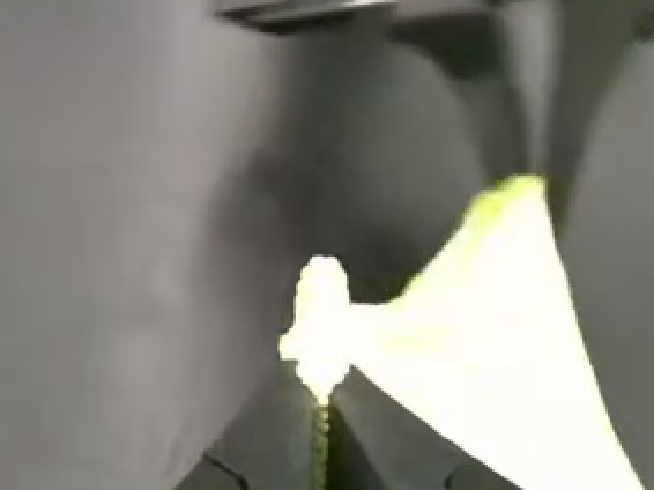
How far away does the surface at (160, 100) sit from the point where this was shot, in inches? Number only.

11.0

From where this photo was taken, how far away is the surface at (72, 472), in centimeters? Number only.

19.2

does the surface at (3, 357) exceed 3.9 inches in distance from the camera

yes

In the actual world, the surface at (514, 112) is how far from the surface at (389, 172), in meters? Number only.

0.058

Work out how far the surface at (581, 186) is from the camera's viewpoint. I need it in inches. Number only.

11.2

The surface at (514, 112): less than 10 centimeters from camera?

no

